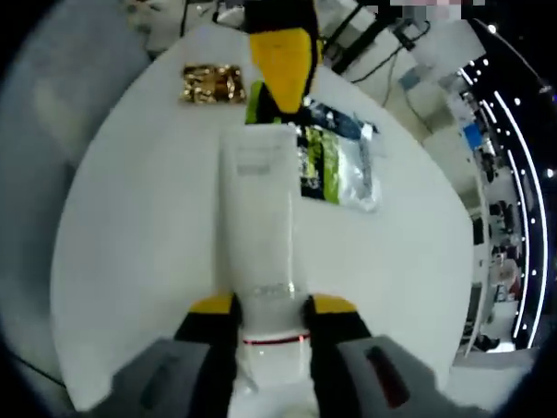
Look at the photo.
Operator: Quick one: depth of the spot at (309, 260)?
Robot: 15 cm
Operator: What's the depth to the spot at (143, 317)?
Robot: 9 cm
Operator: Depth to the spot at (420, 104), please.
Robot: 226 cm
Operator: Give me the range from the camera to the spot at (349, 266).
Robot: 17 cm
